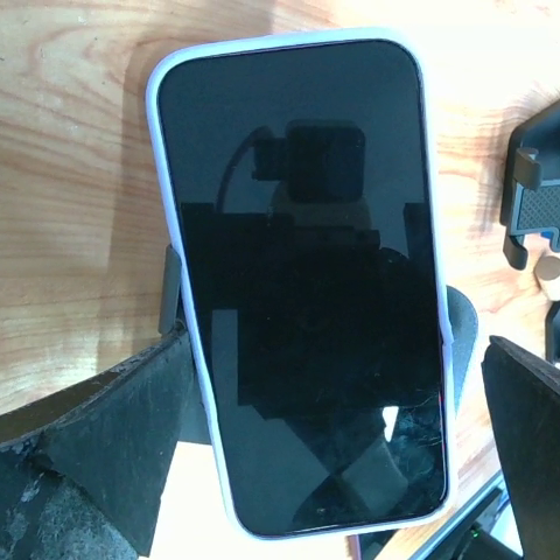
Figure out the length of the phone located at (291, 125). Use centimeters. close to 14.9 centimeters
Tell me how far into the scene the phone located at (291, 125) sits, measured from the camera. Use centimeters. Estimated at 13.2 centimeters.
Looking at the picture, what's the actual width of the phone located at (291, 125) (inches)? I'd say 2.9 inches.
